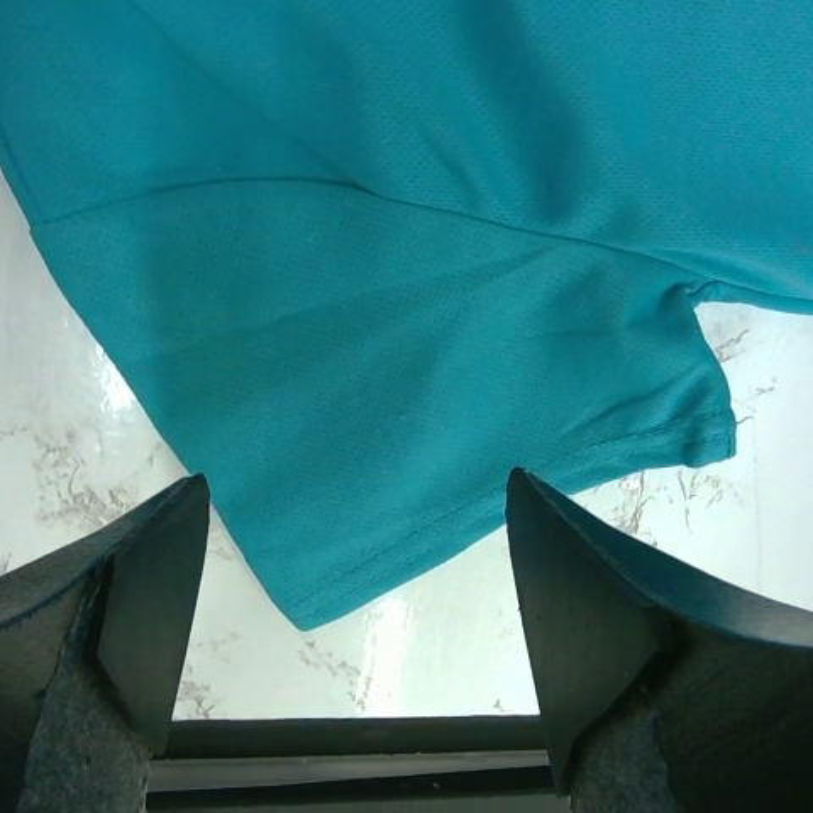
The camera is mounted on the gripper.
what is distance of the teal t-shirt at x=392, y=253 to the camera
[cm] 17.2 cm.
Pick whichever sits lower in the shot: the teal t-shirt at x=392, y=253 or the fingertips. The fingertips.
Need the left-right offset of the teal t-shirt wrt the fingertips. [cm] Right by 1.0 cm.
